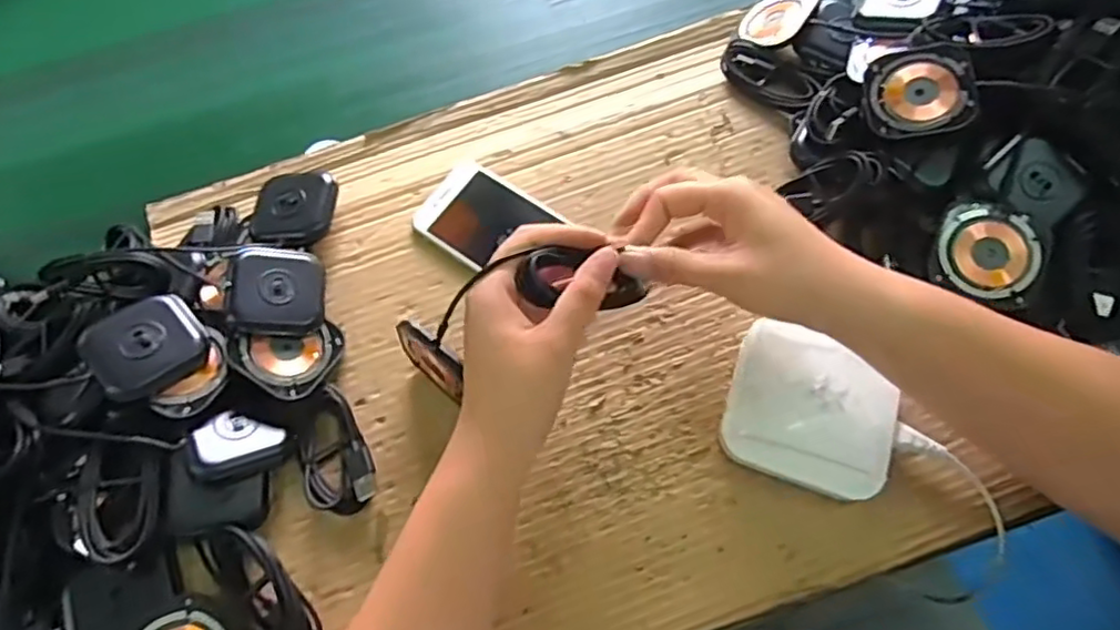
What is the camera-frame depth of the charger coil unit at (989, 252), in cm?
41.1
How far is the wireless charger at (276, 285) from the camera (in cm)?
43.7
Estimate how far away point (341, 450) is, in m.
0.40
